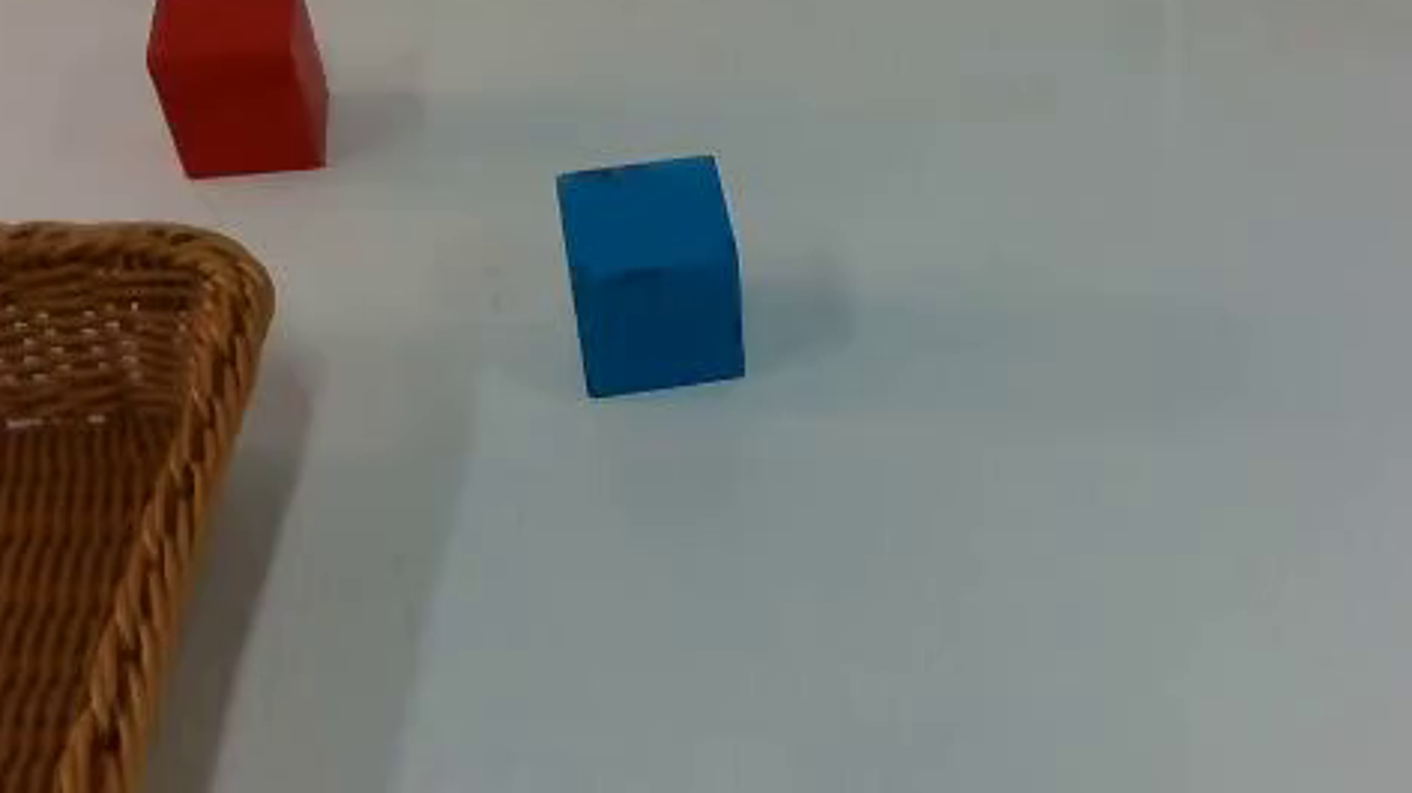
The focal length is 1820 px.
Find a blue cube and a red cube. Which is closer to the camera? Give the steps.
Blue cube: pixel (644, 225), depth ≈ 53.3 cm
Red cube: pixel (234, 58), depth ≈ 61.1 cm
Depths: 53.3 < 61.1
Closer to the camera: blue cube
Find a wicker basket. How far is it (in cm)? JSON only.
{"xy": [28, 387], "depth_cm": 54.2}
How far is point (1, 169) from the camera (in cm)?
65.4
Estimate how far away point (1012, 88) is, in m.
0.67
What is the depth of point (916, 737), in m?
0.48
